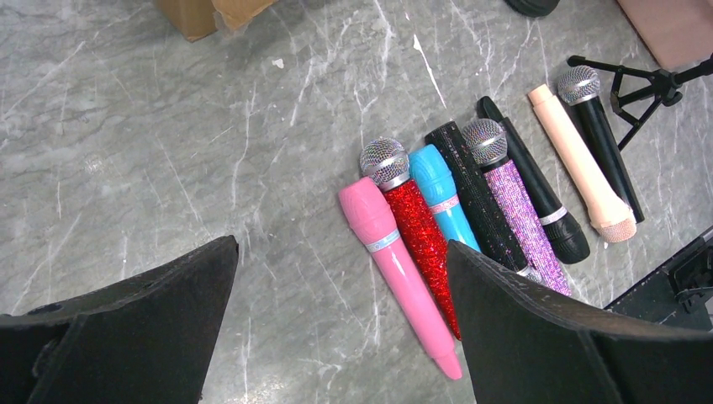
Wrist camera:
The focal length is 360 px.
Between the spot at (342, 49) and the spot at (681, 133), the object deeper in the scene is the spot at (681, 133).
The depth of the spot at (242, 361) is 13 inches.
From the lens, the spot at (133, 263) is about 12 inches away.
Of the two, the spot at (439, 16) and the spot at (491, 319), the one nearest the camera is the spot at (491, 319).
